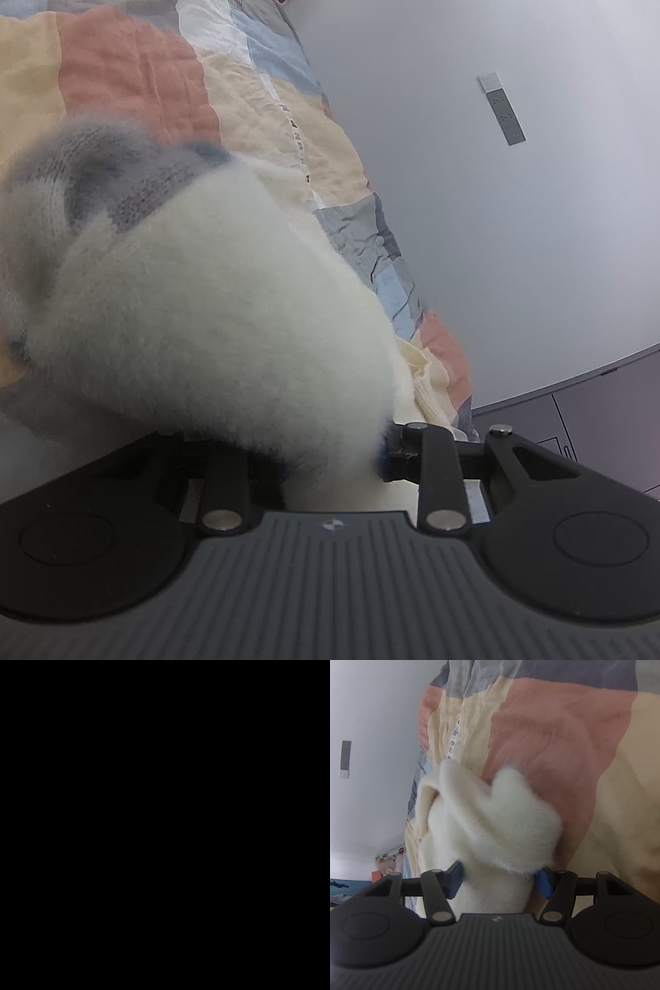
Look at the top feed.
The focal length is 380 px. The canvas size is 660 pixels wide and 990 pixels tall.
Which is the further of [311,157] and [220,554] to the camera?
[311,157]

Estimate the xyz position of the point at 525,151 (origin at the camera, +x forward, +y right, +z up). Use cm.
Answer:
(136.9, 85.0, 77.3)

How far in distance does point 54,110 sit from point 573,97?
1856mm

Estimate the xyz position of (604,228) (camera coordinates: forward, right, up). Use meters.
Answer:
(1.393, 1.280, 0.469)

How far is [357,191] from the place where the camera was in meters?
0.670

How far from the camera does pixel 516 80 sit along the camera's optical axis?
1.239 metres

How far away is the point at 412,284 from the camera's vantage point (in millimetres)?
819

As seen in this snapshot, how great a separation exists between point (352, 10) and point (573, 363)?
80.59 inches

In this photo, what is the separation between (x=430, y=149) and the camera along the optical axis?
4.832 ft

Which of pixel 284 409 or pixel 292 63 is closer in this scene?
pixel 284 409

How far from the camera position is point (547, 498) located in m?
0.061

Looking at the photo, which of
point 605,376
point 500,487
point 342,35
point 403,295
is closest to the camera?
point 500,487

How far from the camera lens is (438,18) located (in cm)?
119.8

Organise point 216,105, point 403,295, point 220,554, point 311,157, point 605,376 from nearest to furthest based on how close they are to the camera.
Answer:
point 220,554, point 216,105, point 311,157, point 403,295, point 605,376

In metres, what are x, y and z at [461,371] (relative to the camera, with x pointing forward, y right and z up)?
(0.807, 0.292, -0.093)

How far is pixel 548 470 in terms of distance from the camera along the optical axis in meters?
0.077

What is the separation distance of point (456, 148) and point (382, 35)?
620mm

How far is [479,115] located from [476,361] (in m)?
1.184

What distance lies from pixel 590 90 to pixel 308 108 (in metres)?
1.509

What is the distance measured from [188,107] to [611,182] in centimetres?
181.2

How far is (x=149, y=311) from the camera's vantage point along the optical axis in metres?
0.083

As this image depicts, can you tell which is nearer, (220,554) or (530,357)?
(220,554)

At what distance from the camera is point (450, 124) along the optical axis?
1404mm
